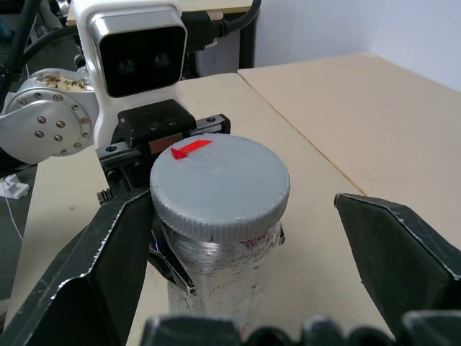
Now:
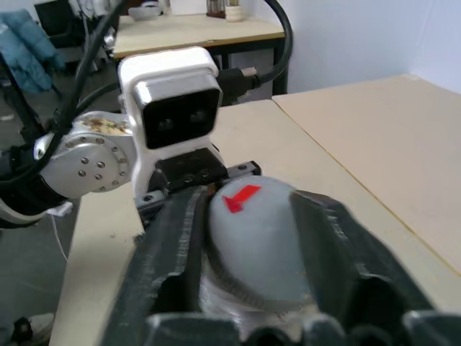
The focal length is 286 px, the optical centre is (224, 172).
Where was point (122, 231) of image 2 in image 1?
[82, 202]
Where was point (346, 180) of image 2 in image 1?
[309, 150]
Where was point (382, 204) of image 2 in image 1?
[342, 172]
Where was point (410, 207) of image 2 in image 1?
[367, 174]
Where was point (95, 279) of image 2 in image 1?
[53, 252]
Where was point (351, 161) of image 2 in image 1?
[313, 133]
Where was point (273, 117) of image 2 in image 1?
[238, 90]
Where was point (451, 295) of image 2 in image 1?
hidden
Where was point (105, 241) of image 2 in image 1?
[63, 214]
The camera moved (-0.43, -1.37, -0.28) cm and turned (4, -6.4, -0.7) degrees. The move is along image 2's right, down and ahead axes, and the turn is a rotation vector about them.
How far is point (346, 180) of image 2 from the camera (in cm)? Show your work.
In image 1: (309, 150)
Lens distortion: small
With the camera's turn undone = (309, 150) rotated by (-4, 6.4, 0.7) degrees = (345, 171)
Shift in y = 171 - 180 = -9 px, too small to triangulate
Estimated depth ≈ 41.4 cm
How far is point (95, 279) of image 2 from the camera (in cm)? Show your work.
In image 1: (53, 252)
Lens distortion: small
With the camera's turn undone = (53, 252) rotated by (-4, 6.4, 0.7) degrees = (90, 267)
Shift in y = 267 - 279 = -12 px
Pixels from centre = 267 - 172 = 95 px
Depth = (focal length × move down - pixels from centre × move ahead) / shift = (286 × (-1.37) - 95 × (-0.28)) / (-12) = (-391.82 - (-26.6)) / (-12) = -365.22 / (-12) = 30.4 cm
